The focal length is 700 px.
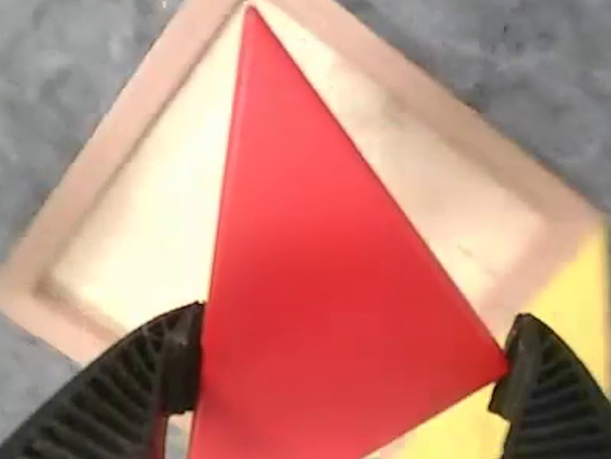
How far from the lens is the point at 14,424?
0.713ft

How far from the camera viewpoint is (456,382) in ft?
0.37

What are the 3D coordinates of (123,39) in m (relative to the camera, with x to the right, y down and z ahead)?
(-0.049, -0.051, 0.187)

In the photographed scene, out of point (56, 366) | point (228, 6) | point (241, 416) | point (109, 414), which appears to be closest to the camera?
point (109, 414)

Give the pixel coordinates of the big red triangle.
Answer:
(312, 321)

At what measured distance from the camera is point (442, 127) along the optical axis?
0.604 ft

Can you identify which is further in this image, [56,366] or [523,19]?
[56,366]

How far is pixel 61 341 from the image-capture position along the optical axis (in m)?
0.20

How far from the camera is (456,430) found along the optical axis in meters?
0.21

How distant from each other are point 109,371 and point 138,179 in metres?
0.10

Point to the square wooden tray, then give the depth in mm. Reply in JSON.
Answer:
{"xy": [134, 227], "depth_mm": 197}

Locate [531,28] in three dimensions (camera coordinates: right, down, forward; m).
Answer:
(0.059, -0.053, 0.184)

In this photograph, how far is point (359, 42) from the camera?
177 millimetres

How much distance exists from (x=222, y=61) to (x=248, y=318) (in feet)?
0.31

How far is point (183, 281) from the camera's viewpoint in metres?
0.20

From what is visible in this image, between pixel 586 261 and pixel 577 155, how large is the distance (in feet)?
0.10

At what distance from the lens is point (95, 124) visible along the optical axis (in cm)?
19.2

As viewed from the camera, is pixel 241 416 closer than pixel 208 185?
Yes

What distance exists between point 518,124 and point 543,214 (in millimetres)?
25
